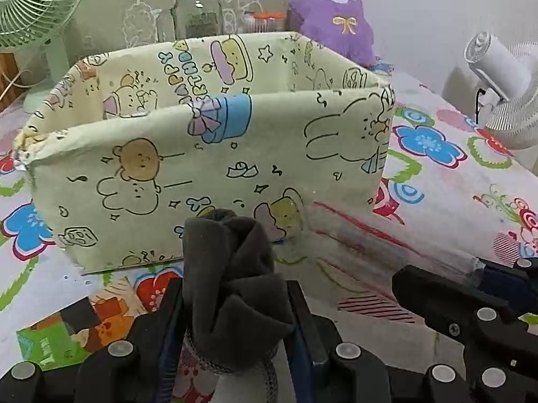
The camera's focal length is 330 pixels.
The bundled grey cloth pouch at (x=234, y=292) is approximately 3 cm in width.
From the camera's viewpoint, the farther of the pale yellow cartoon-print fabric box at (x=145, y=139) and the bundled grey cloth pouch at (x=234, y=292) is the pale yellow cartoon-print fabric box.
